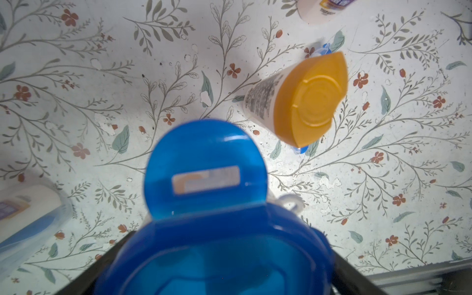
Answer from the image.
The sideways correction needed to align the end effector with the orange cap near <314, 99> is 0.04 metres right.
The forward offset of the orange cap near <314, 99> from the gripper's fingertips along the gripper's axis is 0.02 metres.
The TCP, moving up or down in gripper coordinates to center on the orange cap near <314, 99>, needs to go 0.07 metres up.
